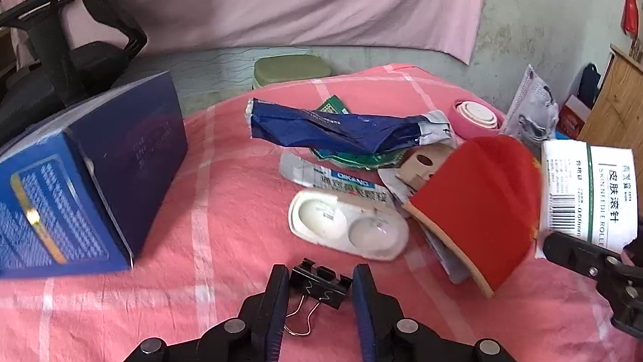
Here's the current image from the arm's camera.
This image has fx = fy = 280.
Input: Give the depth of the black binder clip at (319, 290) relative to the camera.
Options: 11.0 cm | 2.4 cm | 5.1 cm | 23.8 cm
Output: 11.0 cm
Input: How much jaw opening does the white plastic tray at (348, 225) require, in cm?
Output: 2.7 cm.
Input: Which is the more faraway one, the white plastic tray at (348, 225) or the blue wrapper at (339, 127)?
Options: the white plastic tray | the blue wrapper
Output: the blue wrapper
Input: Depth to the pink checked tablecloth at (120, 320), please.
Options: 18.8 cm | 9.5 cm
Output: 9.5 cm
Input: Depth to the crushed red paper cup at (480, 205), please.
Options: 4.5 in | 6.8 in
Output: 4.5 in
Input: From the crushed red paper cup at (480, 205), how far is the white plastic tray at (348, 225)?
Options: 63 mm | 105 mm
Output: 63 mm
